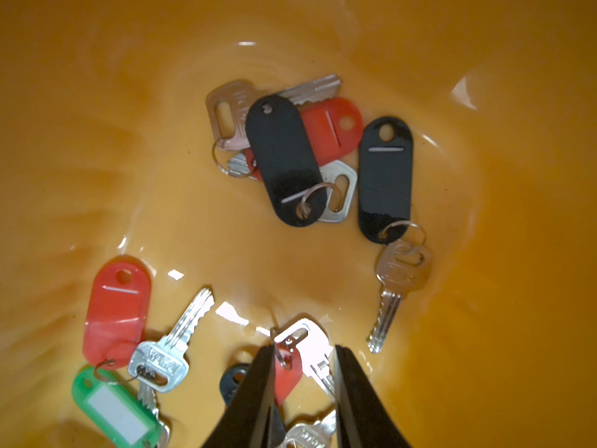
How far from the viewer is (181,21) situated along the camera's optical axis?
86mm

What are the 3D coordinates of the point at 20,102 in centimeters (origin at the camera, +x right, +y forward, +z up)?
(-6.8, 6.2, 2.8)

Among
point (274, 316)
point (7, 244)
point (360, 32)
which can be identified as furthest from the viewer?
point (274, 316)

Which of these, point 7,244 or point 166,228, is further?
point 166,228

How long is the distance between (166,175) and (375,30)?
99 millimetres

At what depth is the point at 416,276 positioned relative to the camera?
11.4cm

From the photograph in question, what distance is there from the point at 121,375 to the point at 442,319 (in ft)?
0.493

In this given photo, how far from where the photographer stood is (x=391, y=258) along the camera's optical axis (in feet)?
0.366

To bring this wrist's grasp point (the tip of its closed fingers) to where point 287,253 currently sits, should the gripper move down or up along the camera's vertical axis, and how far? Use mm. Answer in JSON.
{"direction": "up", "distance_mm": 37}

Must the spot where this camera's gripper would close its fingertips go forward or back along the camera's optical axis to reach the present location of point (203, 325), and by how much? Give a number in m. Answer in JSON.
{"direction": "forward", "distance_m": 0.021}

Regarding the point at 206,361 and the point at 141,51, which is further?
the point at 206,361

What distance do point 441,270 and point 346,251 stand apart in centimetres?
4.4

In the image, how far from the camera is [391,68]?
0.317ft

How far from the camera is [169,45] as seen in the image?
88mm

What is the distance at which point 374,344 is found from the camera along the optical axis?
0.394 ft

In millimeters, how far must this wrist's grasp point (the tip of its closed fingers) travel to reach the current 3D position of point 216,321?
45

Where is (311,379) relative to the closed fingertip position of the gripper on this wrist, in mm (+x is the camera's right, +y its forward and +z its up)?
(5, 27, -22)

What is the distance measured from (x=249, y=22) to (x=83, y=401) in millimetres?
174

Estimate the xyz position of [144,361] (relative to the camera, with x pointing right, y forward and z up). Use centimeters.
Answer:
(-7.1, 11.7, -6.0)

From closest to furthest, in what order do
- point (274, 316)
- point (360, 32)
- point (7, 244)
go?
point (7, 244), point (360, 32), point (274, 316)

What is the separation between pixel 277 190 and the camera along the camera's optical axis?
0.319ft

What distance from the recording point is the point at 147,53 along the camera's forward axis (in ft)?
0.274

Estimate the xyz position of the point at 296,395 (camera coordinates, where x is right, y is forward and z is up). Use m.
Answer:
(-0.001, 0.125, -0.079)

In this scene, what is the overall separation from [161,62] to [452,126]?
0.370ft

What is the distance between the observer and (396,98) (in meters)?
0.099

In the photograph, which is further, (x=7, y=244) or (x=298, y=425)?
(x=298, y=425)
